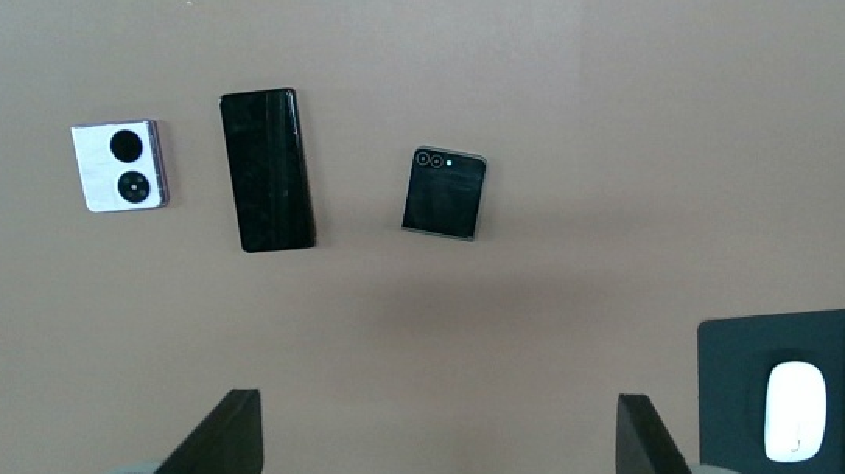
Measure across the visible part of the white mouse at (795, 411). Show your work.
True size ≈ 5.9 cm
Endpoints: (766, 411), (825, 411)
Apparent size = 825 − 766 = 59 px
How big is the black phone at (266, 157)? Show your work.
True size ≈ 15.5 cm
Endpoints: (256, 91), (280, 250)
Apparent size = √((280 − 256)² + (250 − 91)²) = 161 px
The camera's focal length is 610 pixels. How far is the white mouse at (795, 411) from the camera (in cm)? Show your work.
Depth = focal length × true size ÷ apparent size = 610 × 5.9 ÷ 59 = 61.0 cm
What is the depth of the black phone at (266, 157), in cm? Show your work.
Depth = focal length × true size ÷ apparent size = 610 × 15.5 ÷ 161 = 58.7 cm
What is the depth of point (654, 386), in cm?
62.3
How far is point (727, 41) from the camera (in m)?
0.567
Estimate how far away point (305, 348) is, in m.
0.621
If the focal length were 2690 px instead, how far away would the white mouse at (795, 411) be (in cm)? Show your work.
Depth = focal length × true size ÷ apparent size = 2690 × 5.9 ÷ 59 = 269.0 cm
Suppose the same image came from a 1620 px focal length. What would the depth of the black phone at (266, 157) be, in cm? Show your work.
Depth = focal length × true size ÷ apparent size = 1620 × 15.5 ÷ 161 = 156.0 cm
